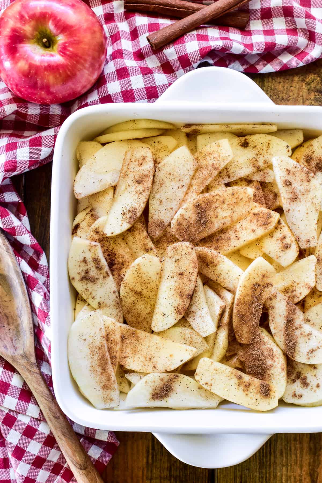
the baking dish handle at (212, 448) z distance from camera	19.4 inches
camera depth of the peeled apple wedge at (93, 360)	18.5 inches
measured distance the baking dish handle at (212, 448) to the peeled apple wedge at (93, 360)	4.6 inches
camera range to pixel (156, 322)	18.7 inches
